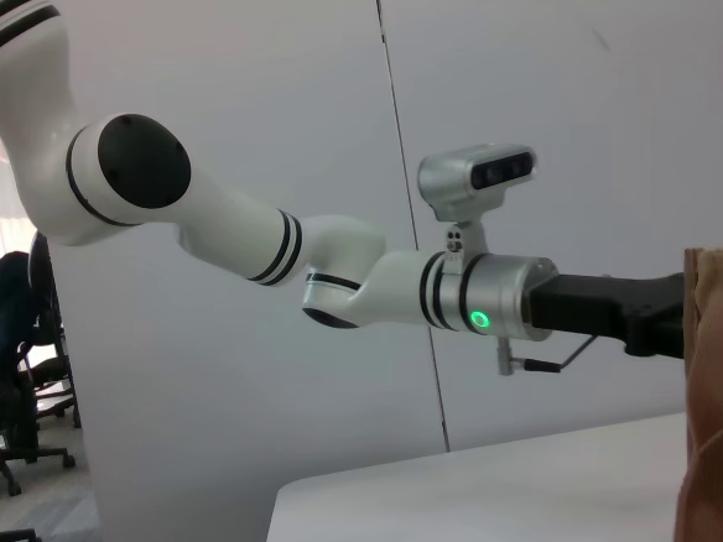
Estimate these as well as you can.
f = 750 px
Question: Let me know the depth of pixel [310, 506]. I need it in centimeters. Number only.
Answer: 76.7

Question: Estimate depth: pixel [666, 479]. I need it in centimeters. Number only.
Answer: 68.9

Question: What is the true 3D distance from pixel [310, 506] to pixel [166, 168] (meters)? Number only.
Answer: 0.432

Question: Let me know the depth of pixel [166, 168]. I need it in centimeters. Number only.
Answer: 46.6

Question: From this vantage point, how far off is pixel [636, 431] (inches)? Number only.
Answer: 32.4

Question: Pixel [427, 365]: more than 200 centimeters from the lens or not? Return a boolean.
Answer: false

